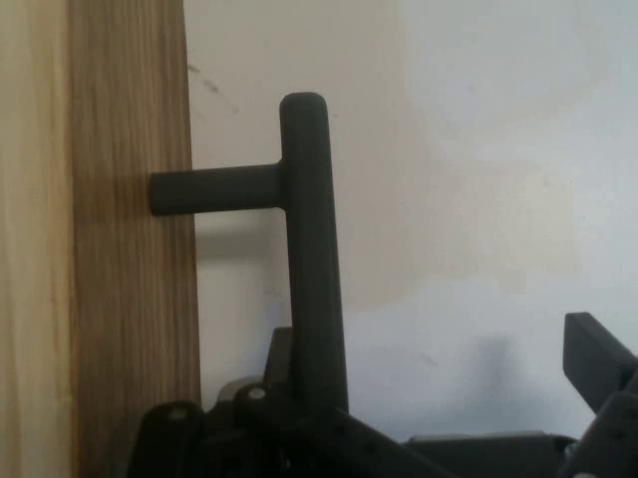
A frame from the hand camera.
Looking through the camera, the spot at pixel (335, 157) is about 25.0 cm away.
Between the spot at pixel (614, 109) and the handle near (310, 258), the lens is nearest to the handle near (310, 258).
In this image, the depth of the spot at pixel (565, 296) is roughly 23.9 cm.
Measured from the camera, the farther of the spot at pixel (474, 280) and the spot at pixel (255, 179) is the spot at pixel (474, 280).
